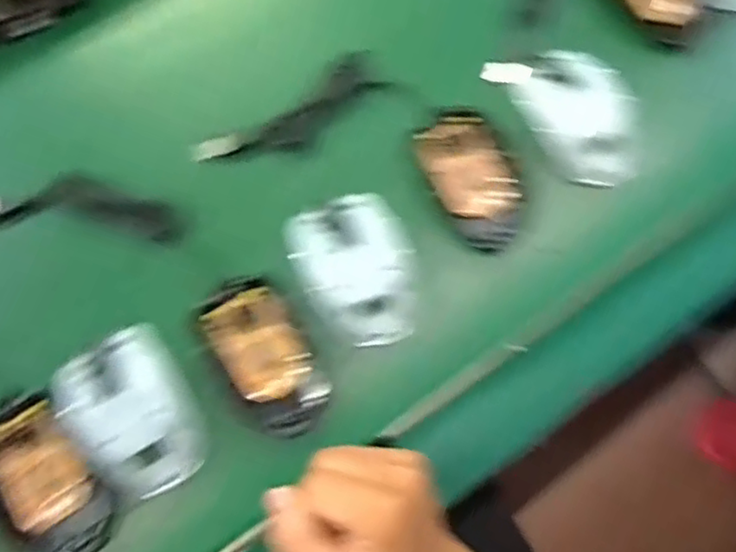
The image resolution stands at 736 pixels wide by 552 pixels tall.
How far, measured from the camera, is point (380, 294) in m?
0.417

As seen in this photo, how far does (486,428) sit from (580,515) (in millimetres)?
1011

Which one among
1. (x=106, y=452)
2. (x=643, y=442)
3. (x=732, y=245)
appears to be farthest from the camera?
(x=643, y=442)

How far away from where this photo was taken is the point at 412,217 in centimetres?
46.3

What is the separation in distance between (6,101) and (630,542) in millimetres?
1255

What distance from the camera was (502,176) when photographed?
44.5cm

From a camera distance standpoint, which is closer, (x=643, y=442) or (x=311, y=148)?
(x=311, y=148)

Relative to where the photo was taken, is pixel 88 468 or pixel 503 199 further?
pixel 503 199

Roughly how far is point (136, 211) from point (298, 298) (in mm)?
123

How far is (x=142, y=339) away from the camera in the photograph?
422 mm

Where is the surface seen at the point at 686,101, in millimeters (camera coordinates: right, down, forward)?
(240, -131, 484)

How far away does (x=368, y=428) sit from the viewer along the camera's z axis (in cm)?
43.9

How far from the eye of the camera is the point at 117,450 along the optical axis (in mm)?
393

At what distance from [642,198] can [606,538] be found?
1.023 m

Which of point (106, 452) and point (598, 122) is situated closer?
point (106, 452)

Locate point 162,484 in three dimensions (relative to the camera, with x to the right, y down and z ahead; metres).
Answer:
(-0.121, 0.123, 0.402)

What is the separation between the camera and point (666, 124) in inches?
18.95

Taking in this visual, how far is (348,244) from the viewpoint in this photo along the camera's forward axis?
16.66 inches

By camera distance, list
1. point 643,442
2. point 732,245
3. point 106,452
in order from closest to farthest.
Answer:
point 106,452
point 732,245
point 643,442

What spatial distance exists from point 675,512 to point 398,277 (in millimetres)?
1083

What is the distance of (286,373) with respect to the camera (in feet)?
1.373

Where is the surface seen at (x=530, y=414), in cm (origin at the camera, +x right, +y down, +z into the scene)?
(10.4, 8.9, 41.7)

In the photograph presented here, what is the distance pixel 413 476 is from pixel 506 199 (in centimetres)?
20.0
